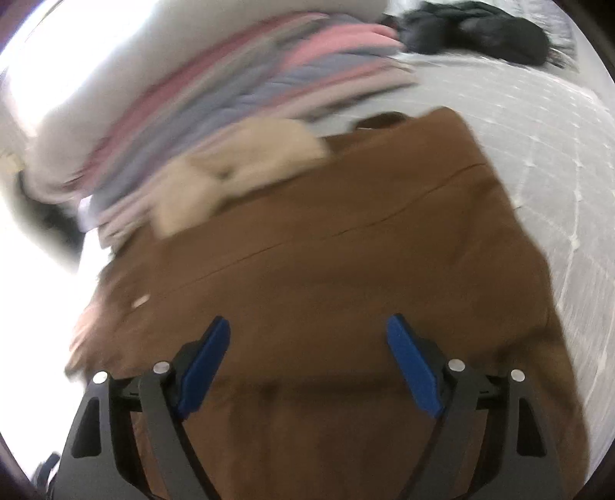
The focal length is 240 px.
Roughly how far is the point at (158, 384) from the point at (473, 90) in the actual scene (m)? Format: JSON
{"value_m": 0.611}

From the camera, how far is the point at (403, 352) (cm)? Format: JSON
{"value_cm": 9.9}

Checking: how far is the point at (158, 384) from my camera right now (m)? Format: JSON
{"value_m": 0.062}

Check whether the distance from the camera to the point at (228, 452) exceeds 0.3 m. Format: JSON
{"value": false}

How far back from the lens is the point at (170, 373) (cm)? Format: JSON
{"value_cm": 6.9}

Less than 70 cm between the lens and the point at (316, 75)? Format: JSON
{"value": true}

